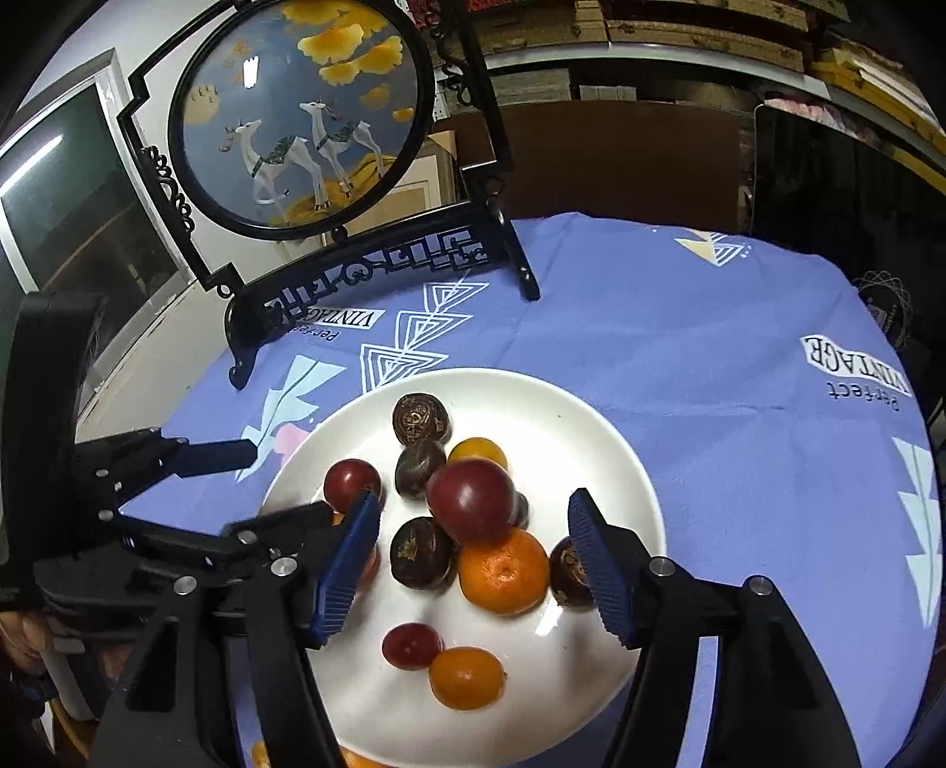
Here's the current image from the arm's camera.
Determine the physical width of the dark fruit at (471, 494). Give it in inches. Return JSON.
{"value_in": 1.5}
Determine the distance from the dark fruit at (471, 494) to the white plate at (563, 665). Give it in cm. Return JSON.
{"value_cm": 10.6}
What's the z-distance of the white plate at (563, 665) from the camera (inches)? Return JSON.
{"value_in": 5.8}
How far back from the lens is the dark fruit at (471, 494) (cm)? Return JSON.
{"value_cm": 15.1}
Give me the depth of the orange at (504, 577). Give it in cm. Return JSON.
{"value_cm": 15.4}
